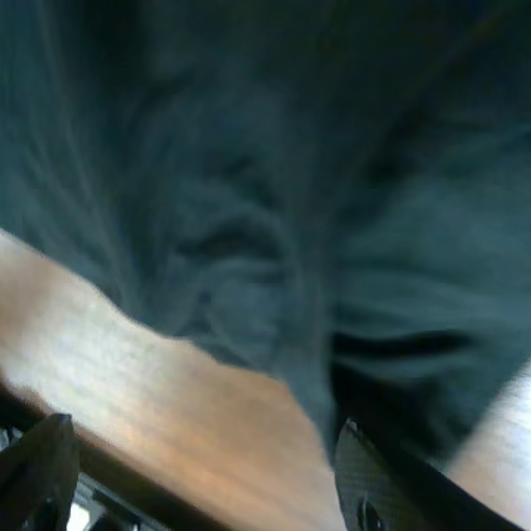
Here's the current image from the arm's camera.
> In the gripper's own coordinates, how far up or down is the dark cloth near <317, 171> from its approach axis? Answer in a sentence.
To bring the jaws onto the dark cloth near <317, 171> vertically in the wrist view, the gripper should travel 1.3 in up.
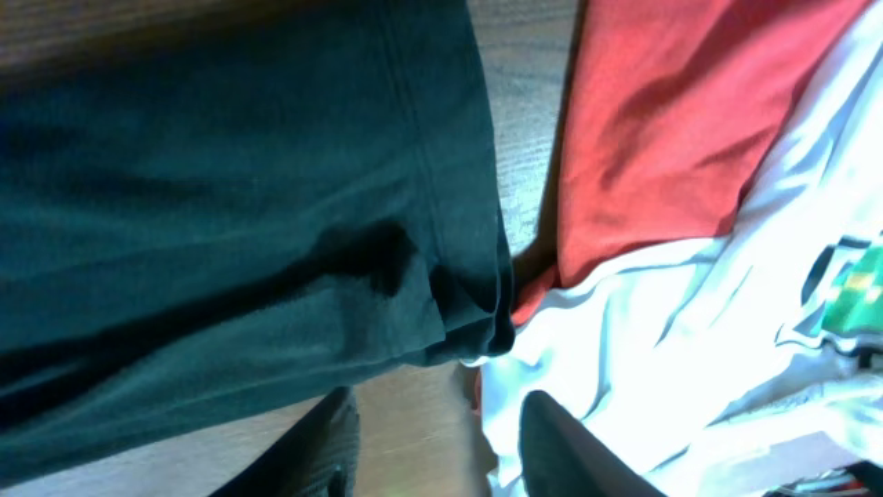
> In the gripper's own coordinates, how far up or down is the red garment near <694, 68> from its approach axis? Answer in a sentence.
To bring the jaws onto the red garment vertically in the wrist view, the gripper should travel 2.5 in up.
